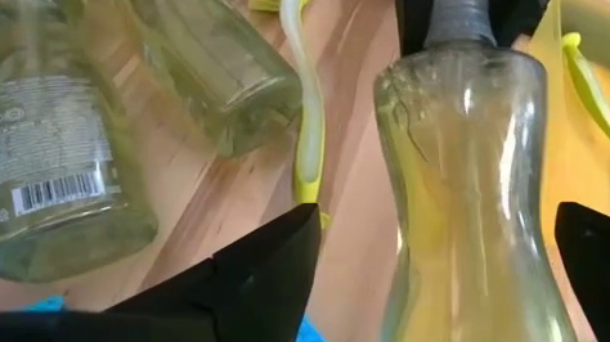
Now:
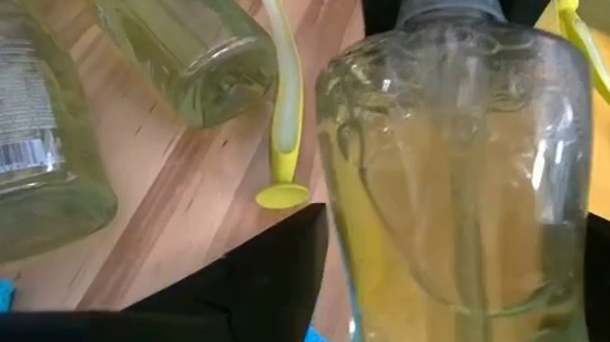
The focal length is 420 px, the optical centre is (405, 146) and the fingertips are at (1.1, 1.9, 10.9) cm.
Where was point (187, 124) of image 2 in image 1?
[217, 152]
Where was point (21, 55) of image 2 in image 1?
[82, 94]
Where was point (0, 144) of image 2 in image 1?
[61, 176]
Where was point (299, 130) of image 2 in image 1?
[321, 158]
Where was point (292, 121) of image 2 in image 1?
[315, 149]
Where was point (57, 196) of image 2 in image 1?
[107, 221]
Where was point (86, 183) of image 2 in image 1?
[135, 210]
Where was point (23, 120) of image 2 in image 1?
[84, 153]
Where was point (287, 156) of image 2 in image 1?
[310, 185]
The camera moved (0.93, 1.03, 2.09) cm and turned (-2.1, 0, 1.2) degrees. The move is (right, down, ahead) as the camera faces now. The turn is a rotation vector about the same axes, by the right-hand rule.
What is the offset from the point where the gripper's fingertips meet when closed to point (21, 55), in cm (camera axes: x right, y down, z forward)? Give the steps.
Same point in image 1: (82, 94)
Lens distortion: small
Corrected for the turn = (82, 94) rotated by (2.1, 0, -1.2) degrees = (79, 85)
Parallax in x = 79 - 21 = 58 px
Pixels from centre = 79 - 405 = -326 px
Depth = (focal length × move right - pixels from centre × move ahead) / parallax = (420 × 0.93 - (-326) × 2.09) / 58 = (390.6 - (-681.34)) / 58 = 1071.94 / 58 = 18.5 cm
Right of the camera ≈ -17.2 cm
Down from the camera ≈ -4.0 cm
Offset = (right, down, depth) - fingertips = (-17.2, -4.0, 18.5) - (1.1, 1.9, 10.9) = (-18.3, -5.9, 7.6) cm
Between the fingers? no
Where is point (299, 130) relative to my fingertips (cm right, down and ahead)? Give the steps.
Same point in image 1: (321, 158)
Lens distortion: small
Corrected for the turn = (321, 158) rotated by (2.1, 0, -1.2) degrees = (321, 144)
Parallax in x = 321 - 299 = 22 px
Pixels from centre = 321 - 405 = -84 px
Depth = (focal length × move right - pixels from centre × move ahead) / parallax = (420 × 0.93 - (-84) × 2.09) / 22 = (390.6 - (-175.56)) / 22 = 566.16 / 22 = 25.7 cm
Right of the camera = (x - centre x) × depth / focal length = (299 - 405) × 25.7 / 420 = -6.5 cm
Down from the camera = (y - centre y) × depth / focal length = (130 - 146) × 25.7 / 420 = -1.0 cm
Offset = (right, down, depth) - fingertips = (-6.5, -1.0, 25.7) - (1.1, 1.9, 10.9) = (-7.6, -2.9, 14.8) cm
Between the fingers? no
